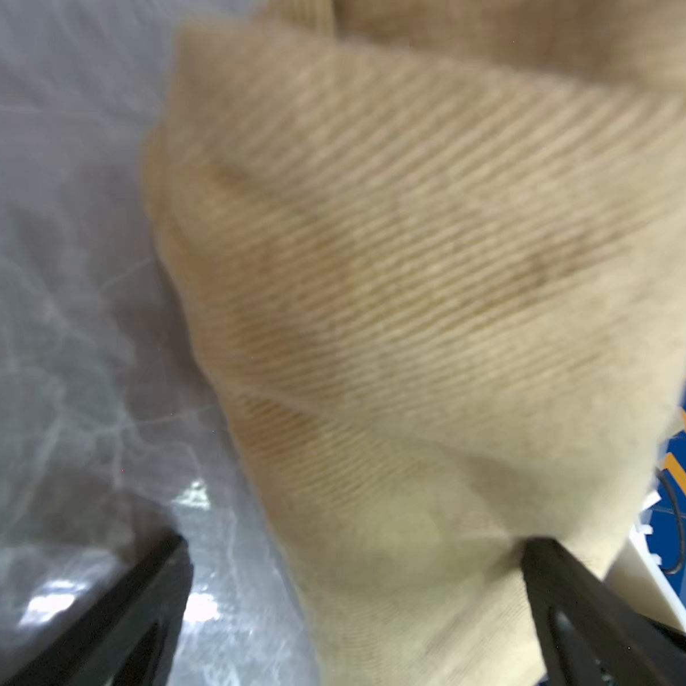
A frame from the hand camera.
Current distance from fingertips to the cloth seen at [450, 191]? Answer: 8.3 centimeters
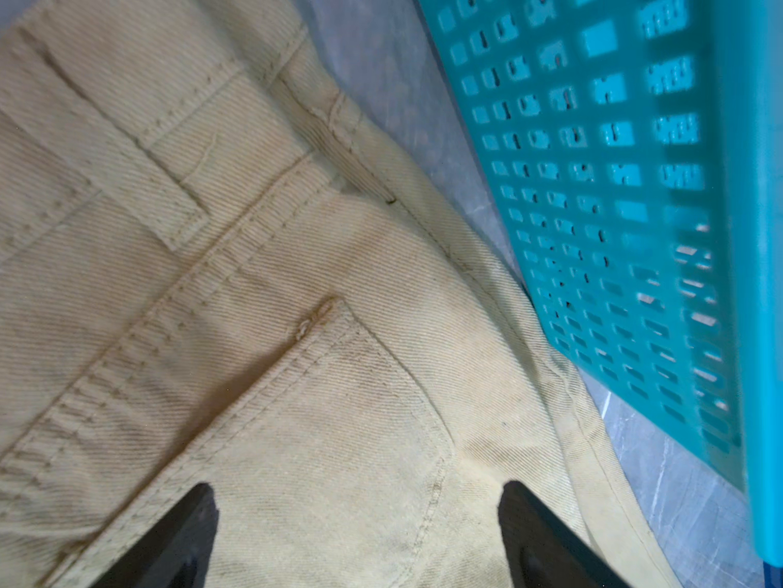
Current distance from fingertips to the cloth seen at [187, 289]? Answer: 8.4 centimeters
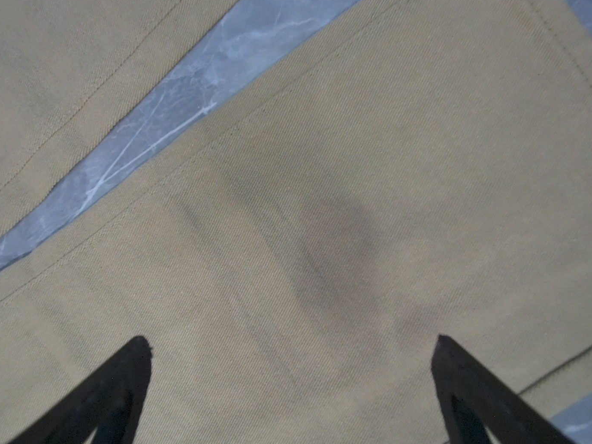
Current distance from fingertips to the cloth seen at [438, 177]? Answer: 11.8 centimeters
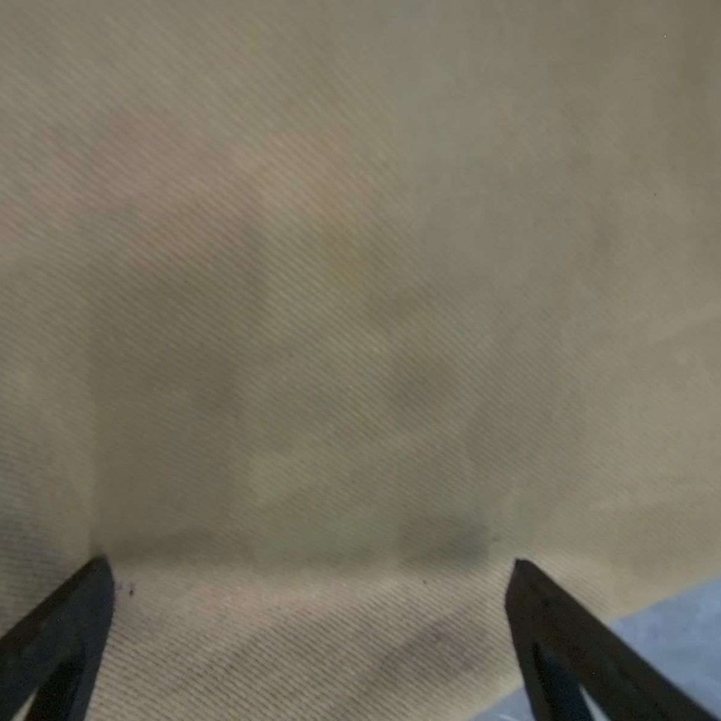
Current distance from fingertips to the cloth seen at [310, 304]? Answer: 6.1 centimeters
